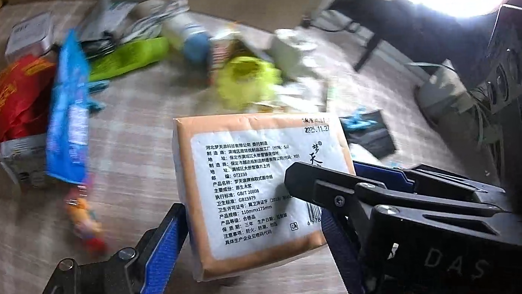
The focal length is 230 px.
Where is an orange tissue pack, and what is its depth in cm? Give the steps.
Pixel: (256, 186)
Endpoints: (255, 113), (279, 265)
Size in the image = √((279 − 255)² + (265 − 113)²) = 154 px
Physical size ≈ 8.4 cm
Distance = focal length × physical size / size in the image = 230 × 8.4 / 154 = 12.5 cm
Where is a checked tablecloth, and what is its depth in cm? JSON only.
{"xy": [129, 160], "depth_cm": 18.2}
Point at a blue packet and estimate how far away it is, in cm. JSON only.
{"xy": [67, 115], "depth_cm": 13.7}
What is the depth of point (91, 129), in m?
0.176
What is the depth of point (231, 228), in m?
0.105
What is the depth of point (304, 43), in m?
0.279
